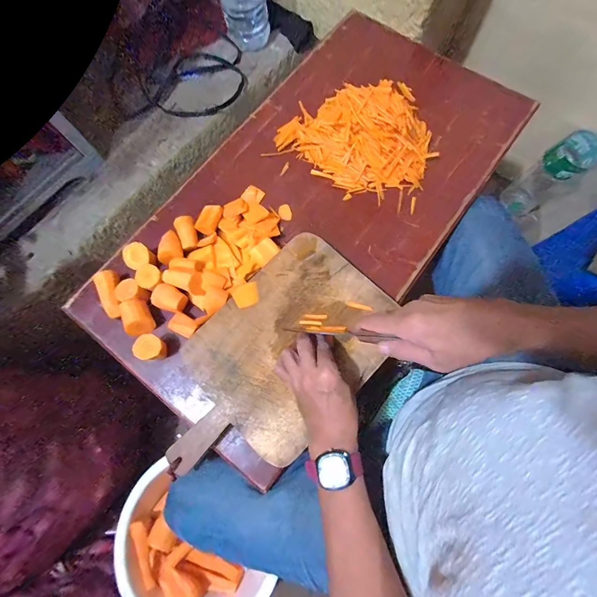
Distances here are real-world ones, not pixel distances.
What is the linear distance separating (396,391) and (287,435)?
230 millimetres

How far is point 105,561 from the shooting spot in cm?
63.7

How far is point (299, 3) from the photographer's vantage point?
0.701 m

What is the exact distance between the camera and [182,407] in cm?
43.9

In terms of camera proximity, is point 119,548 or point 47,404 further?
point 119,548

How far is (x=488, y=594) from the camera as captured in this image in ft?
0.534

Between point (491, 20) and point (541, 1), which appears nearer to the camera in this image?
point (541, 1)

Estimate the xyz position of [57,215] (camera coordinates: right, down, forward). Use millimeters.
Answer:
(-499, -172, 594)

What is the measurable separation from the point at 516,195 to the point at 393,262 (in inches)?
31.41

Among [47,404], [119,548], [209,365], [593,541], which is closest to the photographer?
[593,541]

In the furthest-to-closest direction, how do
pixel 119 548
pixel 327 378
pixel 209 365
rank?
pixel 119 548, pixel 209 365, pixel 327 378

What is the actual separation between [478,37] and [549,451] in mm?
945

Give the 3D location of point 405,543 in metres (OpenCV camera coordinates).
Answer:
(0.107, 0.245, 0.287)

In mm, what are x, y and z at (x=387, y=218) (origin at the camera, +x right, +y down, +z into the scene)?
(158, -141, 506)

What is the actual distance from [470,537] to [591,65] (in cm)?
93.3

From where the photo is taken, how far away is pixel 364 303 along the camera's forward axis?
0.437 meters

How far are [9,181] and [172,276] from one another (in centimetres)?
40.3

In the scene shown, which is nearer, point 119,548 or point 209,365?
point 209,365

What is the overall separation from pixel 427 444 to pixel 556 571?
0.146 m

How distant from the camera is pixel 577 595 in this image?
0.448 feet

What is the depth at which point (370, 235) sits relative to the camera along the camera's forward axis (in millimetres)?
506

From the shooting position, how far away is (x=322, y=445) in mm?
354

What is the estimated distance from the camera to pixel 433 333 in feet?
0.960
